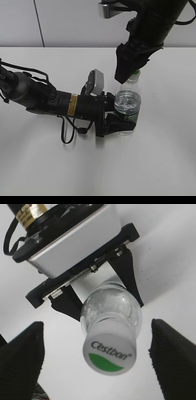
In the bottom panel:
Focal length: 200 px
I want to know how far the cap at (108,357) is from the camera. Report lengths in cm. 11.6
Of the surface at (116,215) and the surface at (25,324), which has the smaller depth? surface at (116,215)
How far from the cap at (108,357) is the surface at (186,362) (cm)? 4.8
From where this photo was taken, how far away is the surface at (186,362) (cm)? 7.8
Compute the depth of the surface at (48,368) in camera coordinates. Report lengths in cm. 33.5
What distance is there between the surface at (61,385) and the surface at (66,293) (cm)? 18.3
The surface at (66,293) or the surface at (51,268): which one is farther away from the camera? surface at (66,293)
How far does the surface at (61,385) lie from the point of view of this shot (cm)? 33.8
